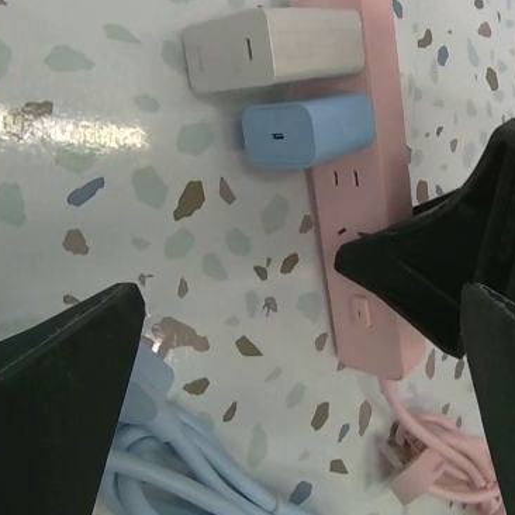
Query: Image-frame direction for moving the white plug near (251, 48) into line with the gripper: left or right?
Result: Right
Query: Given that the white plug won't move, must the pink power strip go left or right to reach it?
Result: Left
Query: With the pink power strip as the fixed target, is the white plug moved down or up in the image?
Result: Down
